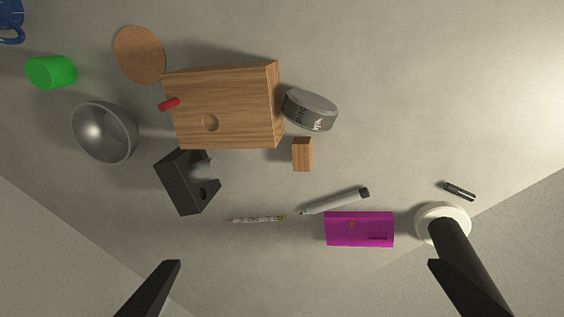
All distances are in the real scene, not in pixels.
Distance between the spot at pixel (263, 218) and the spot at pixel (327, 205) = 14.4 centimetres
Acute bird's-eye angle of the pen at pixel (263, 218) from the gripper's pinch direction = 12 deg
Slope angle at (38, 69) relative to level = 0 deg
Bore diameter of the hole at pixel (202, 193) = 2.3 centimetres
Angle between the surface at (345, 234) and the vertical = 90 deg
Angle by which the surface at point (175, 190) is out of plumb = 90 deg
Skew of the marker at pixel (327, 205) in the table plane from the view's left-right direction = 29 deg
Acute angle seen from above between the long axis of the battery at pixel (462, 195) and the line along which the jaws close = 22 deg
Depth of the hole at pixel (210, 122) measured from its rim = 0.6 centimetres
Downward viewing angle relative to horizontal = 62 deg
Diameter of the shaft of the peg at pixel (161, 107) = 1.3 centimetres
